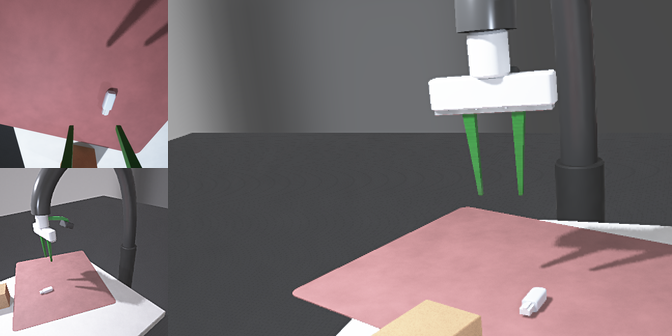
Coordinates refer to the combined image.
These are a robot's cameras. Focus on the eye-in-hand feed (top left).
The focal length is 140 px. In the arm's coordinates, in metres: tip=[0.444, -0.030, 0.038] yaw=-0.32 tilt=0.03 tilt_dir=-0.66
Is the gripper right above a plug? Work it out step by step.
Plug: pixel (108, 102)
Going straight down, the gripper lands at: (85, 78)
Offset right in the picture: about 0.042 m
Offset up in the picture: about -0.043 m
Picture right, in the arm's axes = (cos(yaw), sin(yaw)) = (cos(-0.32), sin(-0.32)) = (0.949, -0.315)
Picture up, in the arm's axes = (-sin(yaw), cos(yaw)) = (0.315, 0.949)
Move = offset right * picture right + offset up * picture up = 0.042 * (0.949, -0.315) + (-0.043) * (0.315, 0.949) = (0.026, -0.054) m
New position = tip + move = (0.444, -0.030) + (0.026, -0.054) = (0.470, -0.084) m
Distance to move = sqrt(0.026^2 + (-0.054)^2) = 0.060 m
Lined up (within 0.02 m)? 0.060 >= 0.02, so no
